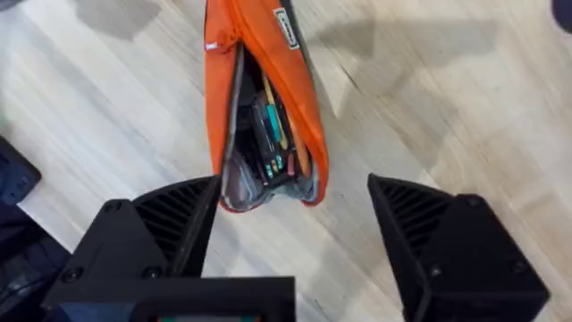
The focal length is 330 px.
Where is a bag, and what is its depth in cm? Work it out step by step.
Location: (266, 142)
Endpoints: (206, 108), (315, 97)
Size in pixels = sqrt((315 - 206)^2 + (108 - 97)^2) = 110 px
True size ≈ 10.3 cm
Distance from the camera = focal length * true size / size in pixels = 330 * 10.3 / 110 = 30.9 cm
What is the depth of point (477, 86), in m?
0.330
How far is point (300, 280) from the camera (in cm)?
43.3
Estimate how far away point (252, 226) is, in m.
0.417
